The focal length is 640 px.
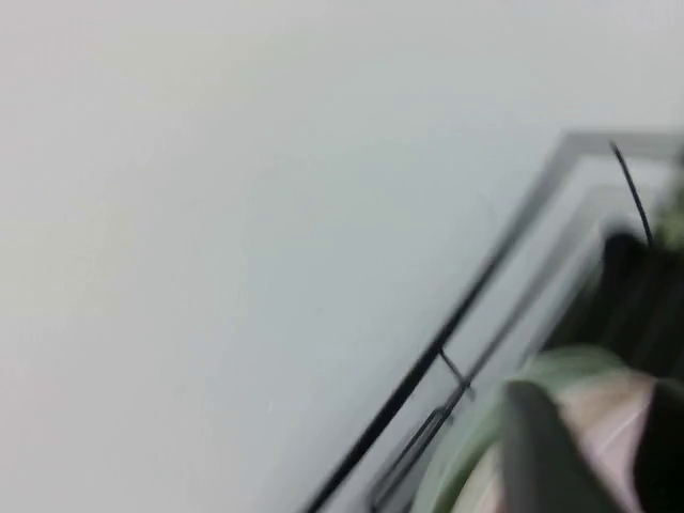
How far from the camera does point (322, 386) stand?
0.437 metres

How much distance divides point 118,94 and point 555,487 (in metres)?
0.324

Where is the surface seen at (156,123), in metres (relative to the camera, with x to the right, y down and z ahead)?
(-0.099, -0.078, 0.356)

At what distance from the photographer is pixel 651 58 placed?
56.8cm

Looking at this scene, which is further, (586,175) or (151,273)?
(586,175)

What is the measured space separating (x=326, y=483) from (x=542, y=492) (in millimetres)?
390

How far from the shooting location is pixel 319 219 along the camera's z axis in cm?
41.4

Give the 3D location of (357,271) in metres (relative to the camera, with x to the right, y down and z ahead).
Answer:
(0.013, 0.004, 0.436)

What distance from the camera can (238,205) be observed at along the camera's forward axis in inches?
15.19

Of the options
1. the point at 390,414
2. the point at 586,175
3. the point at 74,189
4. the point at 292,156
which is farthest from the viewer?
the point at 586,175

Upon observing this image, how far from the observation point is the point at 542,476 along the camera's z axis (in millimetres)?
80

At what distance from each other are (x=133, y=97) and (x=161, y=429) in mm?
192

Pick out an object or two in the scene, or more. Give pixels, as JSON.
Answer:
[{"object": "pink plate", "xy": [609, 428]}]

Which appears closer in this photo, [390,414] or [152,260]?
[152,260]

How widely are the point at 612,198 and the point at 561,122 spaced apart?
94mm

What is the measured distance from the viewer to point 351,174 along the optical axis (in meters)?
0.422

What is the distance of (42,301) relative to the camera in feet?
1.128

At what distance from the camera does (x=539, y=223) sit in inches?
20.63
